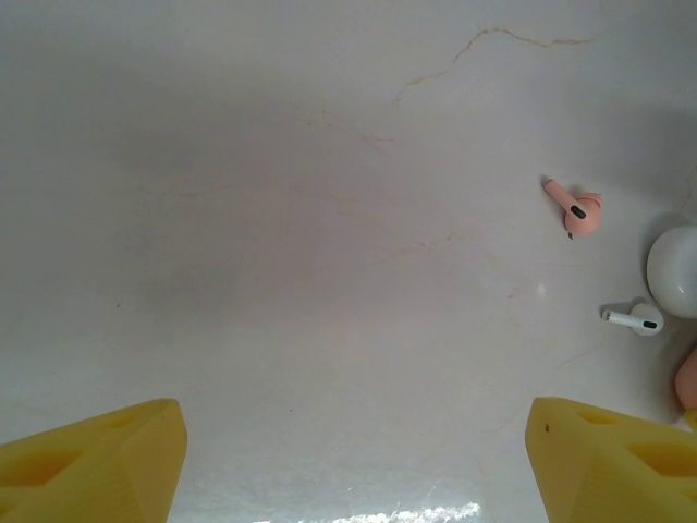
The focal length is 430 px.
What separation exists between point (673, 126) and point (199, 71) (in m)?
0.26

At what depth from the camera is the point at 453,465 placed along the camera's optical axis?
0.18 metres

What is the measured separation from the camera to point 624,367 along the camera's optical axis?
0.730 ft

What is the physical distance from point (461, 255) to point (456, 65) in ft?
0.29

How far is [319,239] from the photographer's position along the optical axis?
17.1 cm

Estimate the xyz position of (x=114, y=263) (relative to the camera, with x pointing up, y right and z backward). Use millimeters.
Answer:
(-1, -81, -146)

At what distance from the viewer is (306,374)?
166mm

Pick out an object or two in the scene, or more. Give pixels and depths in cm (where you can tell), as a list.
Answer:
- pale table (283, 250): 16.6 cm
- white disc (675, 270): 21.6 cm
- thin crack (496, 29): 20.9 cm
- pink earbud (574, 207): 20.3 cm
- pink case (688, 379)
- white earbud (637, 318): 21.3 cm

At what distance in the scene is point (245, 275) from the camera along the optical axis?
0.16 meters

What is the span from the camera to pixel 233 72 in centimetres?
16.4

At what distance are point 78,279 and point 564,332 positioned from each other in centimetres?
21.1

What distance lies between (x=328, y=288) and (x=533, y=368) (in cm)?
10.8

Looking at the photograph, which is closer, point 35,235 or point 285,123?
point 35,235

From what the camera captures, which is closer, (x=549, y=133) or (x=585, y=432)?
(x=585, y=432)

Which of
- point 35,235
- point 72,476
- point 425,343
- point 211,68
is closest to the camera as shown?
point 72,476

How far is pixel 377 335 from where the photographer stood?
0.581ft

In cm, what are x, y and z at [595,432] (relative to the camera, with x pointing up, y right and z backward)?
(-3.0, 4.3, -7.4)

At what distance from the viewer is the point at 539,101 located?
21.5 cm
